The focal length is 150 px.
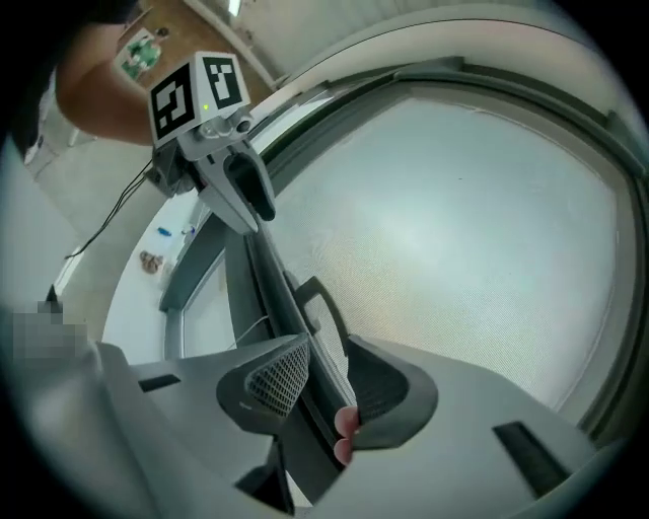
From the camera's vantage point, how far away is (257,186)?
17.5 centimetres

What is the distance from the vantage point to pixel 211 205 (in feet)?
0.393

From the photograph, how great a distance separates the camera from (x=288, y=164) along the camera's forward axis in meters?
0.411

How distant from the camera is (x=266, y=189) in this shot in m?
0.178

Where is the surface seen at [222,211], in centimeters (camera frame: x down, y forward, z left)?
(-4.7, 12.9, 10.2)

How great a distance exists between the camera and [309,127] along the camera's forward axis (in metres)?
0.392

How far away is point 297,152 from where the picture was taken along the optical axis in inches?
15.86

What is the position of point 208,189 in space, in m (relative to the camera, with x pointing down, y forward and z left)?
(-0.062, 0.108, 0.105)

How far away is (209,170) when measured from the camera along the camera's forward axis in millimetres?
102

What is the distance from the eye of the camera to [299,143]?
1.307ft

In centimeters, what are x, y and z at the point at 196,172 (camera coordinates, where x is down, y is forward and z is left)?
(-7.6, 9.9, 11.5)

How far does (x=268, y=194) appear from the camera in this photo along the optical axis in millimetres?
181
